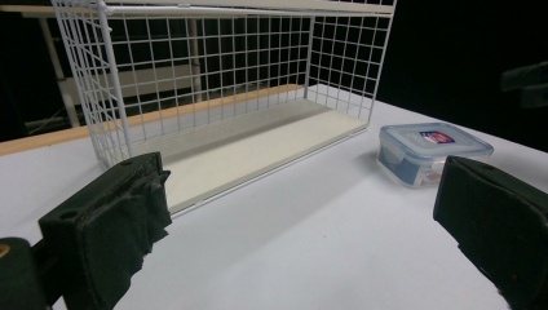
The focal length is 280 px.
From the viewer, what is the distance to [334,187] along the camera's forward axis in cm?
34.3

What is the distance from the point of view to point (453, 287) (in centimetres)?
22.9

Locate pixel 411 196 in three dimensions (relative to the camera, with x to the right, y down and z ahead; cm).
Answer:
(16.7, 5.1, 33.5)

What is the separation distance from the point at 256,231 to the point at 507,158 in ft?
1.415

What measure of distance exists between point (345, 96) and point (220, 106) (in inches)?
12.03

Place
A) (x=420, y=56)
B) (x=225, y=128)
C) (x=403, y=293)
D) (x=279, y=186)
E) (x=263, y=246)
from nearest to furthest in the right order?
(x=403, y=293), (x=263, y=246), (x=279, y=186), (x=225, y=128), (x=420, y=56)

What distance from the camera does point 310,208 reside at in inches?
12.05

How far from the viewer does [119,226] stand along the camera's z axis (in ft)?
0.222

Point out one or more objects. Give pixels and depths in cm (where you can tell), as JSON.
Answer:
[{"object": "white wire shelf rack", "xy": [213, 83]}, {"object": "red-and-blue label", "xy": [437, 137], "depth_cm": 36.6}]

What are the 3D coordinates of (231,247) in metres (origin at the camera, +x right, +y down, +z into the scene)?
(-0.037, 0.084, 0.252)

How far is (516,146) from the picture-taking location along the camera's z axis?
484 mm

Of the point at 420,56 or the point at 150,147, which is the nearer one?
the point at 150,147

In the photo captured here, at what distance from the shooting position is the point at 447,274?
24.0cm

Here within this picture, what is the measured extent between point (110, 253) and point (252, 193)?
0.261m

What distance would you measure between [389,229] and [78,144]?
425 millimetres

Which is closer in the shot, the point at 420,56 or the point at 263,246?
the point at 263,246

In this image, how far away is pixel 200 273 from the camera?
22.7 centimetres

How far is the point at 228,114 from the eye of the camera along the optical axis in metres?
0.496
